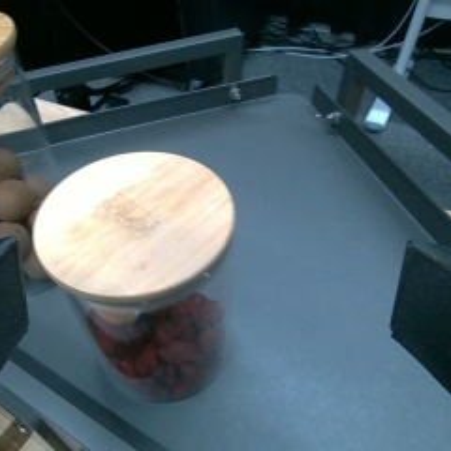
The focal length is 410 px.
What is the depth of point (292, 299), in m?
0.21
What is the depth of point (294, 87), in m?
1.67
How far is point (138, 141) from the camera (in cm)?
31.0
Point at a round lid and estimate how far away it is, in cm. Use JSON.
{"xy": [132, 232], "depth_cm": 13.1}
